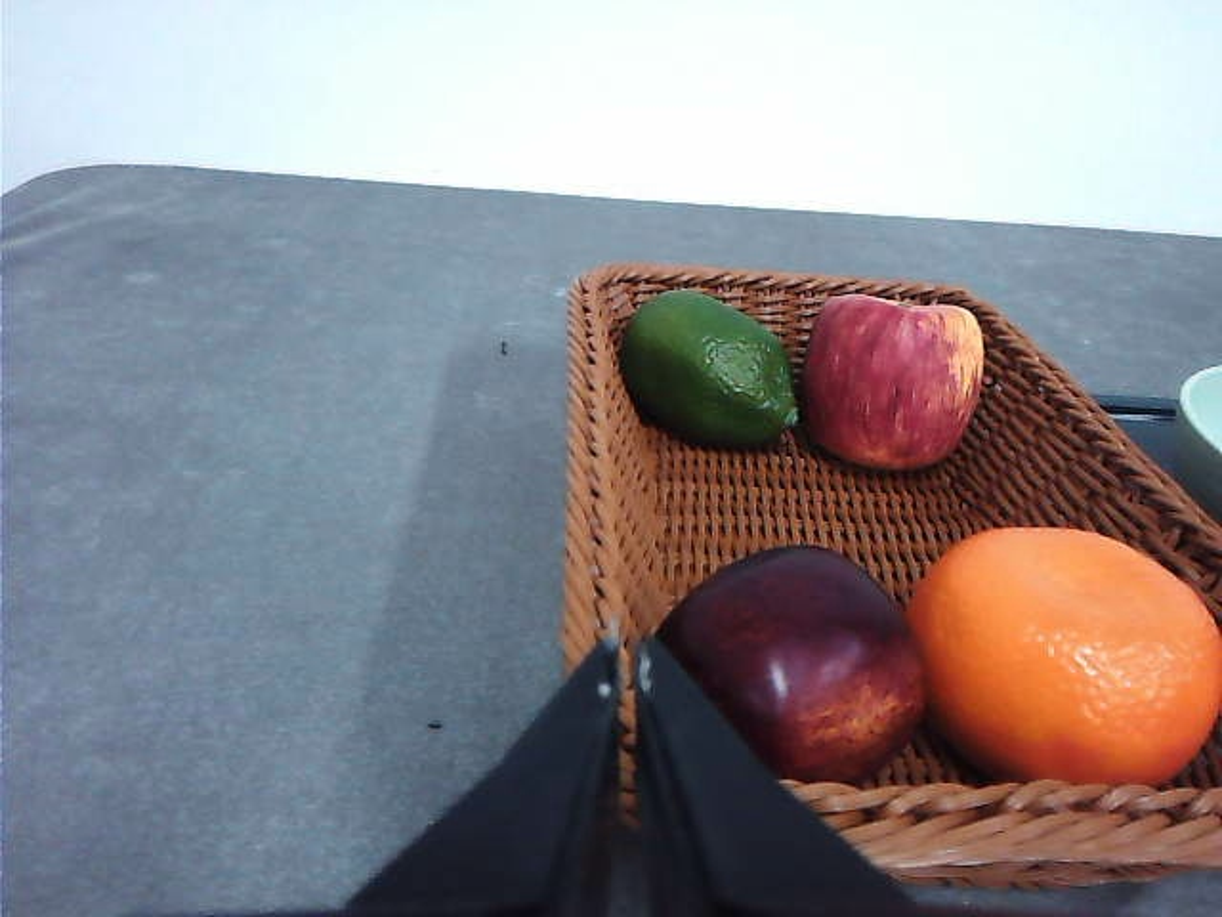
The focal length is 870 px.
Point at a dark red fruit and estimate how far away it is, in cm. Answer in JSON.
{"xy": [802, 660], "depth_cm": 19.8}
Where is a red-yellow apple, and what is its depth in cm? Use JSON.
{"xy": [892, 379], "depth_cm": 33.1}
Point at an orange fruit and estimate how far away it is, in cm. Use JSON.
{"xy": [1064, 656], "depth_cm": 20.6}
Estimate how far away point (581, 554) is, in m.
0.22
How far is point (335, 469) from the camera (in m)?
0.36
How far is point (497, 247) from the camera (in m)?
0.59
